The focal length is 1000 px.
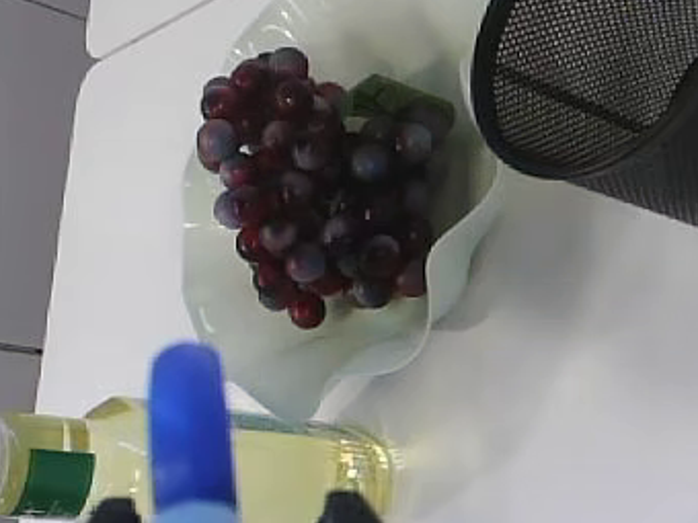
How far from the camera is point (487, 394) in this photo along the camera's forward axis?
0.427 m

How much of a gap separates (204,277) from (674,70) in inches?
9.84

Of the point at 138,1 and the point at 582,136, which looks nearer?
the point at 582,136

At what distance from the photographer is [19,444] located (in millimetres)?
361

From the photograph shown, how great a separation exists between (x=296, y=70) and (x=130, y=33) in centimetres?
35.6

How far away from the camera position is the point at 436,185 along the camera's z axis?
1.498ft

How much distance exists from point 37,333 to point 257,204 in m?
0.785

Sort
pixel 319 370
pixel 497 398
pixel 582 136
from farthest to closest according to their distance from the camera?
pixel 319 370, pixel 497 398, pixel 582 136

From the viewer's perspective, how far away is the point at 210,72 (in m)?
0.660

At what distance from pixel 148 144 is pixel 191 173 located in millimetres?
187

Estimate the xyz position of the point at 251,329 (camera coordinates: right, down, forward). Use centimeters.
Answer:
(-4.9, 3.4, 50.8)

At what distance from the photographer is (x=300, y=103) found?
44.8cm

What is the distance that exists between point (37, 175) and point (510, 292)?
0.867 meters

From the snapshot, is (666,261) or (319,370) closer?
(666,261)

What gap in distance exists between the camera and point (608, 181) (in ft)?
0.953

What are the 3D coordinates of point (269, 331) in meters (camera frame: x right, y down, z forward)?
(-0.040, 0.035, 0.507)

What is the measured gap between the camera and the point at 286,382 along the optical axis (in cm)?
46.5

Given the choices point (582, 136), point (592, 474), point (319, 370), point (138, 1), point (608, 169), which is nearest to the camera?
point (608, 169)

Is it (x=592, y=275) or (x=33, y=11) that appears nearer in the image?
(x=592, y=275)

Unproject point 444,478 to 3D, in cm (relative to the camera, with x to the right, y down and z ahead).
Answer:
(4.1, 9.4, 43.7)

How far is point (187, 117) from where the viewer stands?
670 mm

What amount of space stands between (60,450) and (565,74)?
0.225 m

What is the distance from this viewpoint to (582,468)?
38.7 centimetres
